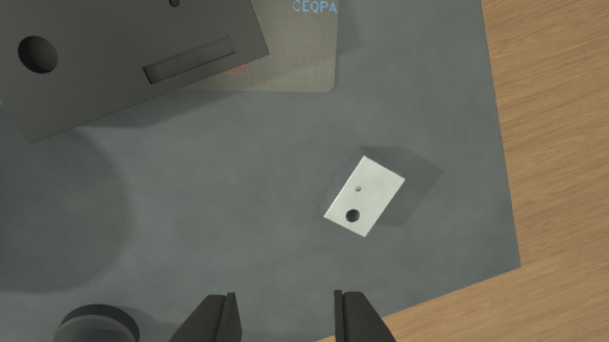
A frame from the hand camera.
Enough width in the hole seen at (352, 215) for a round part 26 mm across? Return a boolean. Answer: False
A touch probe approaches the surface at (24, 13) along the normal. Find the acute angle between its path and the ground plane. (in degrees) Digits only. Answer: 90
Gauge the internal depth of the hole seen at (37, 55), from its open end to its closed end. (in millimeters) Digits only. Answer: 18
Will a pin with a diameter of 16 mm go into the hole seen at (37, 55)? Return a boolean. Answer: True
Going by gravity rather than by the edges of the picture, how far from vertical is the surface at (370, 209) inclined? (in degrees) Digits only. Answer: 90
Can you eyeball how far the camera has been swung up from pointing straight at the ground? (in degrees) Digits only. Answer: 22
